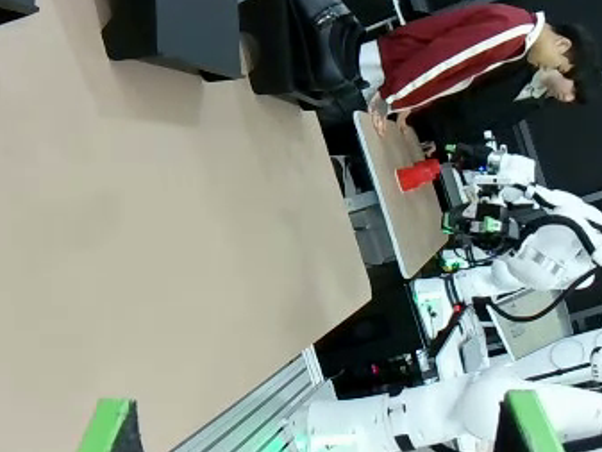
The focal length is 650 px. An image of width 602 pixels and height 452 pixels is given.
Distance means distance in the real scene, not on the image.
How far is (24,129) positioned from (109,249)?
13.9 centimetres

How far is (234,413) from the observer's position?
37.96 inches

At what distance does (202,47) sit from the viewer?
746 mm

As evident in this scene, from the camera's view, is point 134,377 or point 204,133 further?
point 204,133

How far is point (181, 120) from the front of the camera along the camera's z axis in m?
0.795

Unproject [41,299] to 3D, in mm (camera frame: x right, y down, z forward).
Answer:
(-209, 59, 492)

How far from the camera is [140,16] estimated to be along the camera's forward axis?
66.0 cm

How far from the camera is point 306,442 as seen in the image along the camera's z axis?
1.094 m

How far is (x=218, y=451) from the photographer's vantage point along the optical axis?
0.898m

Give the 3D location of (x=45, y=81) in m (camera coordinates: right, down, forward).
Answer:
(-0.241, -0.136, 0.568)

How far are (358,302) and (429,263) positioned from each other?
156.1 centimetres

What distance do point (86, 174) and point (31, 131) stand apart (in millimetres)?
76

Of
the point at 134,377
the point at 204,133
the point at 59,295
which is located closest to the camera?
the point at 59,295

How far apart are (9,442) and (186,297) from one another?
0.980ft

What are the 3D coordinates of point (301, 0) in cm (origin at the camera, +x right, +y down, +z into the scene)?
(-0.2, -37.8, 104.4)

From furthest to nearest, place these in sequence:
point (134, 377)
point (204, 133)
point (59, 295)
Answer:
point (204, 133) > point (134, 377) > point (59, 295)

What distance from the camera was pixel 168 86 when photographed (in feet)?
2.592

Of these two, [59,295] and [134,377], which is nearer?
[59,295]

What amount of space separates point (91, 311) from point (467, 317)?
2.595 metres

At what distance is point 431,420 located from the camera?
1.061 meters

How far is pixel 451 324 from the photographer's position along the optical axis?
2.391 m

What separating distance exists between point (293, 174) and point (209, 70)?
1.194 feet
